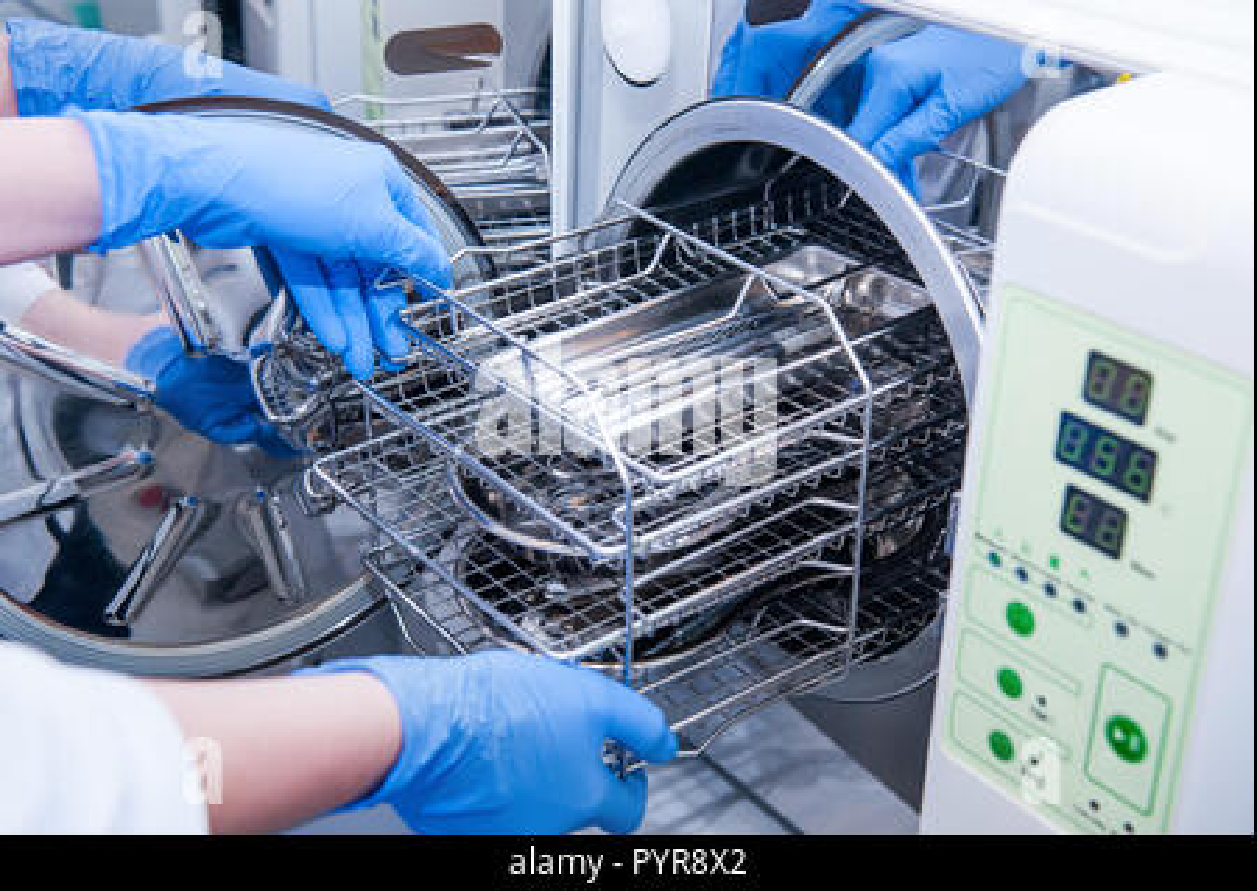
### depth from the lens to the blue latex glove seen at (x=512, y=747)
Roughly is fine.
1050 mm

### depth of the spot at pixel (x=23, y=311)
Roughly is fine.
1352 mm

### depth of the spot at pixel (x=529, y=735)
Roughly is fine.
1046 mm

